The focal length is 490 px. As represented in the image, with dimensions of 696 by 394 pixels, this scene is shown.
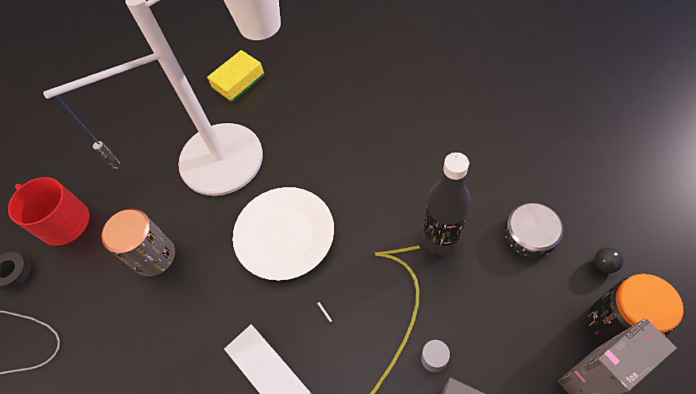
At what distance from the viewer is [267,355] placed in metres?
0.72

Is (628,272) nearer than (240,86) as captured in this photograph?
Yes

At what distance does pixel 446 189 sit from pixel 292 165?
0.35 metres

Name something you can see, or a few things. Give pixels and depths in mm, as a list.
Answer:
- bottle [447, 207]: 674 mm
- can [138, 242]: 738 mm
- jar [635, 307]: 629 mm
- cylinder [435, 355]: 691 mm

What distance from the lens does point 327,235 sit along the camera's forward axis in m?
0.82

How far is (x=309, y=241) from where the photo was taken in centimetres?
83.1

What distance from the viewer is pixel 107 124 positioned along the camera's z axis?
998 millimetres

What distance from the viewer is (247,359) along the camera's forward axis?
716mm

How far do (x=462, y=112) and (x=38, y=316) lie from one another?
0.82 meters

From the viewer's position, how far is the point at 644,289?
25.17 inches

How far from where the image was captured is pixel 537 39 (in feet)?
3.34

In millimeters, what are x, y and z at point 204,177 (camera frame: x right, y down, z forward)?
(-261, -35, 899)

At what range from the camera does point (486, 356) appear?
0.72 m

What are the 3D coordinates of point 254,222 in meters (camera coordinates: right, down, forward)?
(-0.162, 0.043, 0.852)

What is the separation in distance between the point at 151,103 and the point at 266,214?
377mm

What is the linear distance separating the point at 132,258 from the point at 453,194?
1.611ft

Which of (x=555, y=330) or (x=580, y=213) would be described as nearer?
(x=555, y=330)

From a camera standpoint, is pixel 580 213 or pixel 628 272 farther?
pixel 580 213
